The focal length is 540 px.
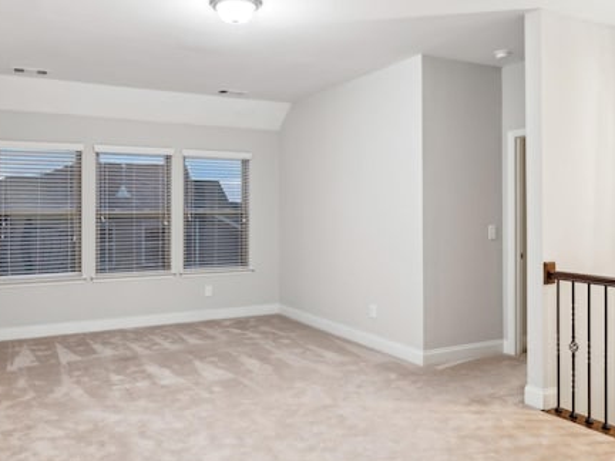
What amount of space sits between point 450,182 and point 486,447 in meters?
2.39

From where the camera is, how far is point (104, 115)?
227 inches

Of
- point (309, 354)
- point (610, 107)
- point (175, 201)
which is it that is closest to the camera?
point (610, 107)

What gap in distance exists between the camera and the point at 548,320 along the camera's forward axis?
12.3ft

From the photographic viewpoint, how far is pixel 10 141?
5.25m

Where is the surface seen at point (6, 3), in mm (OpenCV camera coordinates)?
(-1917, -1448, 3229)

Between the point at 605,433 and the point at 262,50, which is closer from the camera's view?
the point at 605,433

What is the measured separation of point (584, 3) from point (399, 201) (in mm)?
2018

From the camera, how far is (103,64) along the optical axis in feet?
15.4

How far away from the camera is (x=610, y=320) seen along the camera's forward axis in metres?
4.04

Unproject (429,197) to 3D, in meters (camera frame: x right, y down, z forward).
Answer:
(1.03, -0.29, 4.74)

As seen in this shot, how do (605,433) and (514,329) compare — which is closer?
(605,433)

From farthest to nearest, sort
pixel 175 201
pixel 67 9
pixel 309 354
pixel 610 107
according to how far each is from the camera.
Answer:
pixel 175 201 > pixel 309 354 > pixel 610 107 > pixel 67 9

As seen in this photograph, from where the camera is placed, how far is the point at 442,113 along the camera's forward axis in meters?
4.79

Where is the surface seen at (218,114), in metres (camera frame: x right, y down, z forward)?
(-1.07, -1.38, 6.34)

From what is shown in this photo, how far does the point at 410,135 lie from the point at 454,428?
245 centimetres

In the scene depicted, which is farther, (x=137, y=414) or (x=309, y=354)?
(x=309, y=354)

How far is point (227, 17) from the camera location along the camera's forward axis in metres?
3.34

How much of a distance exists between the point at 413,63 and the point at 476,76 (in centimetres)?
66

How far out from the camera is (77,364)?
4490mm

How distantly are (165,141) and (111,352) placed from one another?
2.51 metres

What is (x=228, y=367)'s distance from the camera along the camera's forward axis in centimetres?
453

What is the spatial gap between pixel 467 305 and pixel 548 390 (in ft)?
4.35
